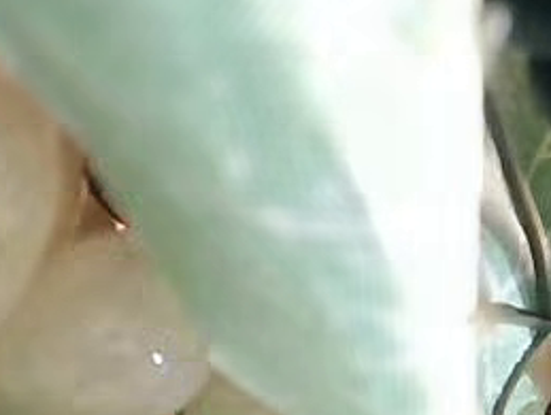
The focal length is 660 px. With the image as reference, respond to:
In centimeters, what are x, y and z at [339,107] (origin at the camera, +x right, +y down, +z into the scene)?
(0.5, -0.8, 5.8)

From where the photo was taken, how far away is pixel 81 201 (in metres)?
0.074

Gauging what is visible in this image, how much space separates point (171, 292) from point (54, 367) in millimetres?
15

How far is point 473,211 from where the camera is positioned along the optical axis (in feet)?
0.231

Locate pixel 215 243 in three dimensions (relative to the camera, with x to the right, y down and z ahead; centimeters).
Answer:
(-0.6, 0.4, 6.4)

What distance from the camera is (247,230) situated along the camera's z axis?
6.2 centimetres

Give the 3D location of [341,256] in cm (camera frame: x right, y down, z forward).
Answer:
(0.6, 0.5, 6.3)

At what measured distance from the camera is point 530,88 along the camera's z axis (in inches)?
2.63

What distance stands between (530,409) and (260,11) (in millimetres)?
66

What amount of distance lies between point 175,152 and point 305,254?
0.56 inches

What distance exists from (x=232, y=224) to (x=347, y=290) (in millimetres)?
13

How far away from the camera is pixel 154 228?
0.221ft

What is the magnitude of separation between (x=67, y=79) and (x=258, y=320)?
2.7cm

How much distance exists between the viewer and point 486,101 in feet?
0.234

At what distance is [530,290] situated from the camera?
0.087 metres

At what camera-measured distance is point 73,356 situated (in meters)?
0.071

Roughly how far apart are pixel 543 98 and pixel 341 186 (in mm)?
22

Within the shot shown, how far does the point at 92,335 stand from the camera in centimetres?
7.1
